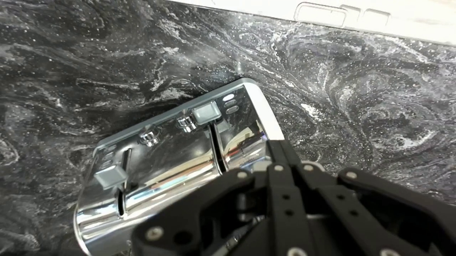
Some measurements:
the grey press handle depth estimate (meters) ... 0.335
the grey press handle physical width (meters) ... 0.032
